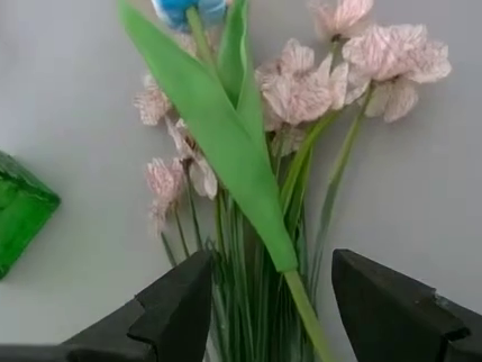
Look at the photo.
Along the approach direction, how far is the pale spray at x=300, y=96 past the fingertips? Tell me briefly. 49 mm ahead.
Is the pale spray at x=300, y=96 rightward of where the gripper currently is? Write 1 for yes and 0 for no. 1
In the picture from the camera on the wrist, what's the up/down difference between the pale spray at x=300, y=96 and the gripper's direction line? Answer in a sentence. I'd say 47 mm up.
